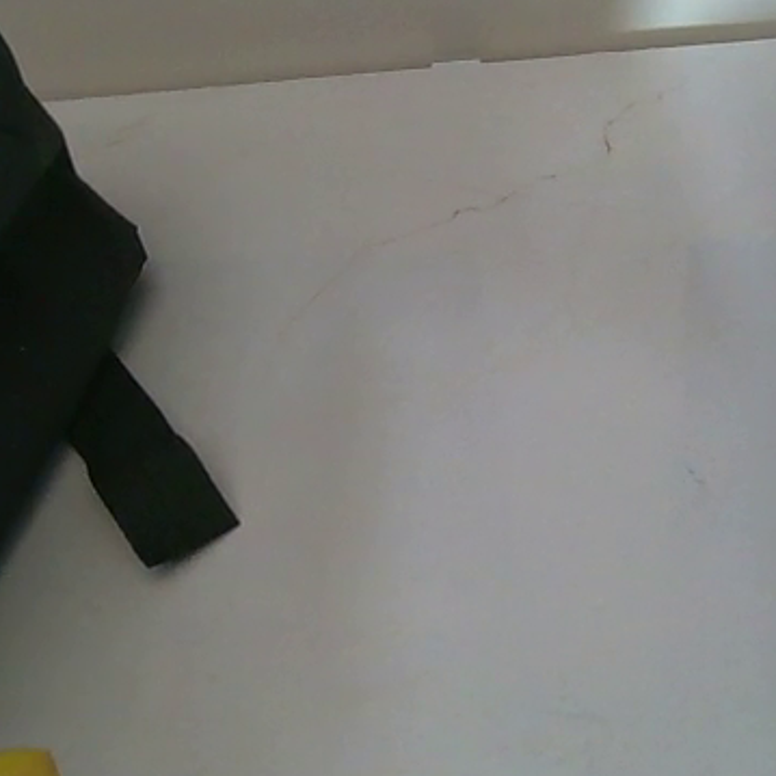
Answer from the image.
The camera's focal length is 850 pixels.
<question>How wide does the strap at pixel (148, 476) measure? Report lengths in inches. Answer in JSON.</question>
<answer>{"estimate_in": 1.0}</answer>
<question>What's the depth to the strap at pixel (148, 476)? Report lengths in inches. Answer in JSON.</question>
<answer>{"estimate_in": 9.0}</answer>
